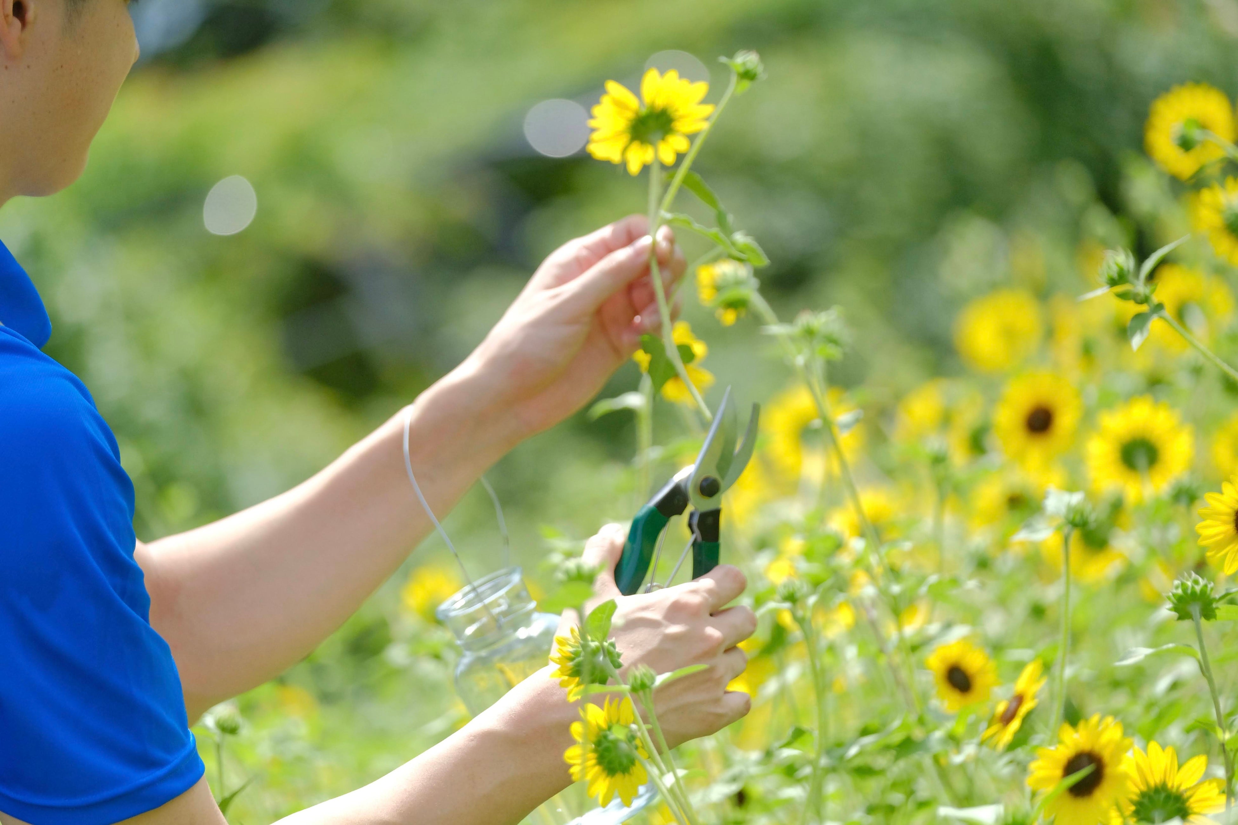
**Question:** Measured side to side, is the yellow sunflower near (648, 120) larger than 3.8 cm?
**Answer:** yes

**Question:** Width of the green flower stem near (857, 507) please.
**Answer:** The real-world width of the green flower stem near (857, 507) is close to 0.6 cm.

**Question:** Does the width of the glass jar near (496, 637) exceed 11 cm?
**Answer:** no

